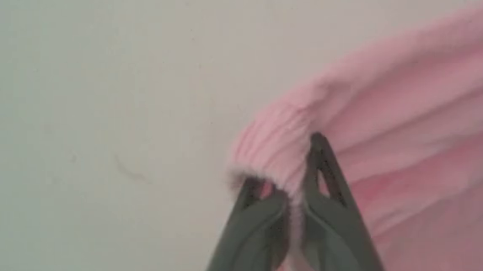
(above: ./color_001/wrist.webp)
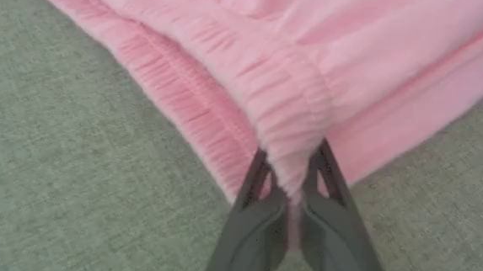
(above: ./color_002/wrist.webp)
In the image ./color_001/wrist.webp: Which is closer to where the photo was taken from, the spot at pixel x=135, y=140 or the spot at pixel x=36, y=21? The spot at pixel x=36, y=21
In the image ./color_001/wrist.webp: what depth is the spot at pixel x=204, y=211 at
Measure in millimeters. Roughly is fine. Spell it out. Two hundred ninety-three millimetres
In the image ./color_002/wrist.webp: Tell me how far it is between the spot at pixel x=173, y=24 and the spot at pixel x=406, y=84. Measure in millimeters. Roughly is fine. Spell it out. Ninety millimetres
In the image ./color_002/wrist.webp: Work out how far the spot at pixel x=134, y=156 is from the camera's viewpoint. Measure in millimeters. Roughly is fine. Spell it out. One hundred forty-two millimetres
